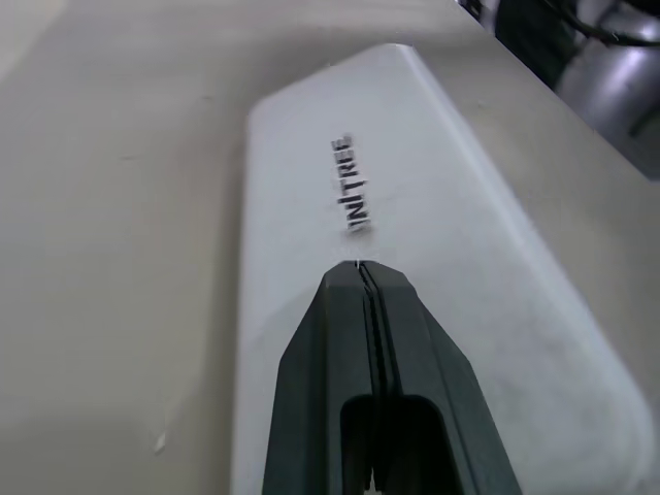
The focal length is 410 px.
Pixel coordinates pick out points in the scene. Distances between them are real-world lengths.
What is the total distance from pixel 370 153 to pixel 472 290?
2.40 inches

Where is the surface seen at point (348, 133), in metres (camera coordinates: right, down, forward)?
(0.007, -0.042, 0.145)

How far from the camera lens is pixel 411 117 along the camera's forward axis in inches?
5.46

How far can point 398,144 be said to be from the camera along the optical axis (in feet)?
0.436

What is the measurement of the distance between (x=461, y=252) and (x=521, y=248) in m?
0.014

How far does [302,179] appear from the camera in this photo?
13.8 centimetres

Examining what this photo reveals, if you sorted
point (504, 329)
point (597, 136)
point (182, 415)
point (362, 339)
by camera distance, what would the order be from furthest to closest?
1. point (597, 136)
2. point (182, 415)
3. point (504, 329)
4. point (362, 339)

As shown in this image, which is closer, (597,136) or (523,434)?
(523,434)

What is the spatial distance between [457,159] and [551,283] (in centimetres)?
4.9

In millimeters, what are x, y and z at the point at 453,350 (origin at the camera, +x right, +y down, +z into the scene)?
(21, 17, 67)

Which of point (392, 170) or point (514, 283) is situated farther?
point (392, 170)

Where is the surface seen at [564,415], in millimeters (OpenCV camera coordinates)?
(45, 32, 77)

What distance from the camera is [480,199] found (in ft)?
0.360

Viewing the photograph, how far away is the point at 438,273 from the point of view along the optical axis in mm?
101

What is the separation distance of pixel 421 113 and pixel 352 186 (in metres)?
0.037

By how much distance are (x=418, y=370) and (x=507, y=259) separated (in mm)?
48

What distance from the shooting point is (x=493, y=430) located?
0.059 m

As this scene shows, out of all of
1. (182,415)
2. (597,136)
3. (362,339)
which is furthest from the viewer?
(597,136)

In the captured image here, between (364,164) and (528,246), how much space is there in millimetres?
58

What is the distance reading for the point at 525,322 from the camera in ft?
0.286

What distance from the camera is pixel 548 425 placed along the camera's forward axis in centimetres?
7.7

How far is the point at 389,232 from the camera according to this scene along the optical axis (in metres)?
0.113

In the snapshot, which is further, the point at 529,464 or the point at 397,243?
the point at 397,243
